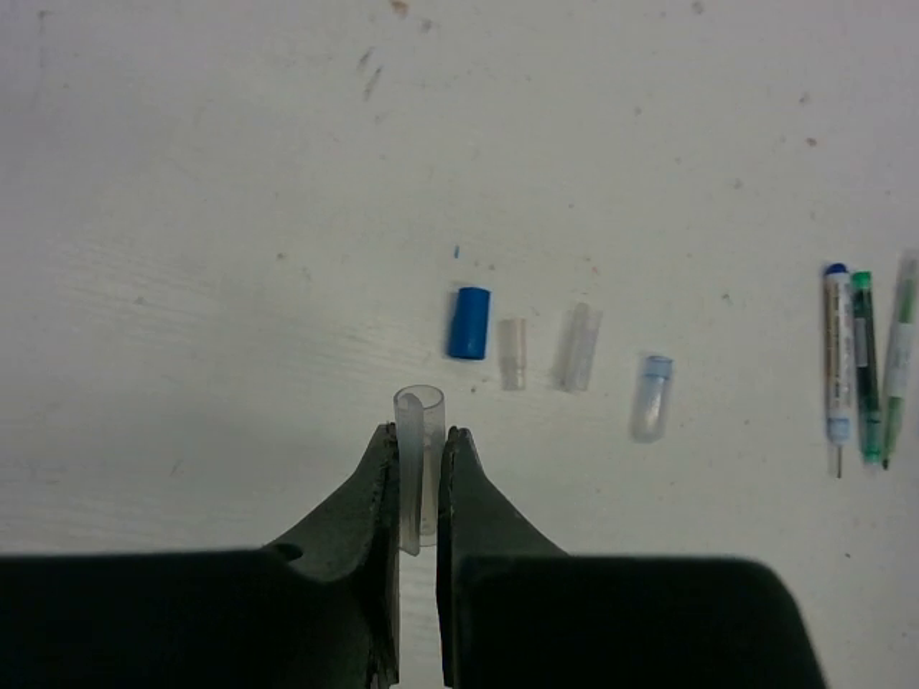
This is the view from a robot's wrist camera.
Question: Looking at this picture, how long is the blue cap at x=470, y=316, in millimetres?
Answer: It measures roughly 31 mm.

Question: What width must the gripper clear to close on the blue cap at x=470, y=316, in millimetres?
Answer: I'd put it at 15 mm.

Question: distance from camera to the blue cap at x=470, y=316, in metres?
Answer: About 0.246 m.

